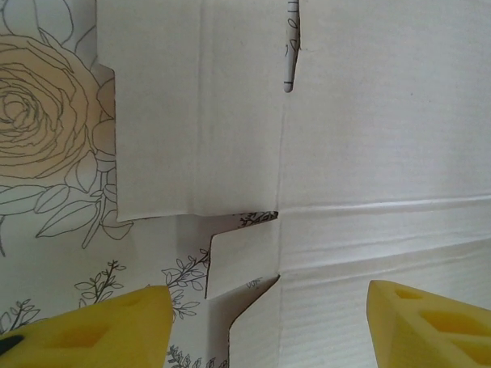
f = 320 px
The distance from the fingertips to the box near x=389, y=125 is 4 inches.
